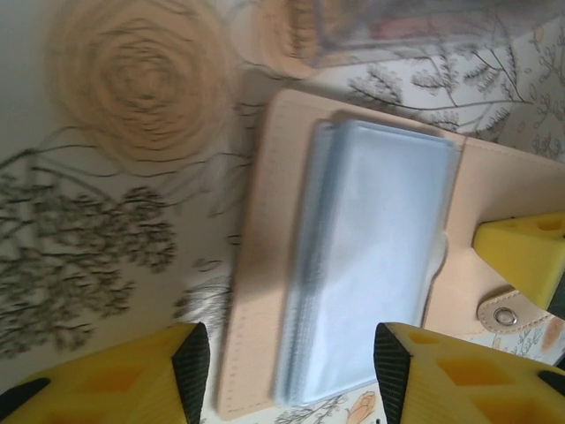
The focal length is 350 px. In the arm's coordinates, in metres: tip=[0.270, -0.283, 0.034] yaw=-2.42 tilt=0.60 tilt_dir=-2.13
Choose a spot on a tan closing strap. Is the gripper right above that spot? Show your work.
Tan closing strap: at (508, 313)
Where the gripper would land: (257, 306)
Error right in the picture ≈ 0.138 m
Error up in the picture ≈ -0.044 m
Picture right, in the arm's axes = (cos(yaw), sin(yaw)) = (cos(-2.42), sin(-2.42)) = (-0.751, -0.661)
Picture up, in the arm's axes = (-sin(yaw), cos(yaw)) = (0.661, -0.751)
Move = error right × picture right + error up × picture up = 0.138 × (-0.751, -0.661) + (-0.044) × (0.661, -0.751) = (-0.133, -0.058) m
Target = tip + move = (0.270, -0.283) + (-0.133, -0.058) = (0.137, -0.341) m
Length of the move = √((-0.133)² + (-0.058)²) = 0.145 m
Lined up (within 0.02 m)? 0.145 ≥ 0.02, so no
